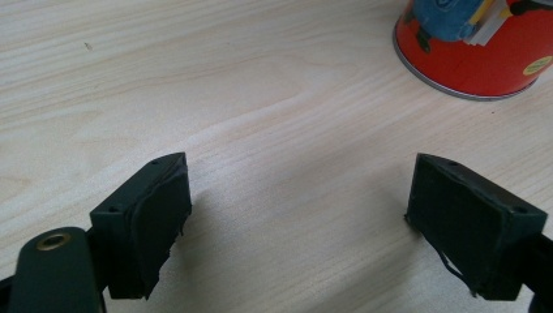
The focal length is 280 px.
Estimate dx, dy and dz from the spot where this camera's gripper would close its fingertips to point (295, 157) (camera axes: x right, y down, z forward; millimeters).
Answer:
(-2, -7, 0)

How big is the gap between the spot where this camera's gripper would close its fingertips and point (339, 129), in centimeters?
2.6

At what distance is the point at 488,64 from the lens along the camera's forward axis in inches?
4.40

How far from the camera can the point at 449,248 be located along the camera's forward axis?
7.3 centimetres

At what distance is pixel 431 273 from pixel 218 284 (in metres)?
0.07

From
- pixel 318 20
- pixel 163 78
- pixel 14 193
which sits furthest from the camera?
pixel 318 20

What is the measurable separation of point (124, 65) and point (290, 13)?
0.297ft

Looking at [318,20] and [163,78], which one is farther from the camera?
[318,20]

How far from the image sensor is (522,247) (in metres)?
0.06

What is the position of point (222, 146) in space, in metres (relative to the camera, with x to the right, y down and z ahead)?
(-0.022, -0.004, 0.116)

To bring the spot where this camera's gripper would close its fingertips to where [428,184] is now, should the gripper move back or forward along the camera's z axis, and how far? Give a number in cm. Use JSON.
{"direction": "back", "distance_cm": 3.3}

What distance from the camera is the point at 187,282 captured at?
0.301 feet

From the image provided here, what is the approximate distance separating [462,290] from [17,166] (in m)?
0.17

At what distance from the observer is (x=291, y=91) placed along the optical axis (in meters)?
0.13

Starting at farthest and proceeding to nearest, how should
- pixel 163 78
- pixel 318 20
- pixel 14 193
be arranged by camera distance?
pixel 318 20 > pixel 163 78 > pixel 14 193

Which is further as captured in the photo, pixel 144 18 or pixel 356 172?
pixel 144 18

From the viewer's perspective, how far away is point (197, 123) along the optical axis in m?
0.12

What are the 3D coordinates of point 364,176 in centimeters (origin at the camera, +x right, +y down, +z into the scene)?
(3.4, 0.8, 11.0)

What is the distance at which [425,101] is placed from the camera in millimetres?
128

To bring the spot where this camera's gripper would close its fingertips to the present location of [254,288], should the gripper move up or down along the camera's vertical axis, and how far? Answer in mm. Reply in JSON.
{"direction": "down", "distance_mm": 35}

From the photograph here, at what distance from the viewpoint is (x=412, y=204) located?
0.298ft

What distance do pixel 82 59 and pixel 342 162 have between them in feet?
0.44

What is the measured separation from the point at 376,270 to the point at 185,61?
0.12 metres

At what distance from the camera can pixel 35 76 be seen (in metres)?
0.13

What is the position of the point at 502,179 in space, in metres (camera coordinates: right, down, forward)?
(0.088, 0.009, 0.110)

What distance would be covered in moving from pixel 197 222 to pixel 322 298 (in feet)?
0.16
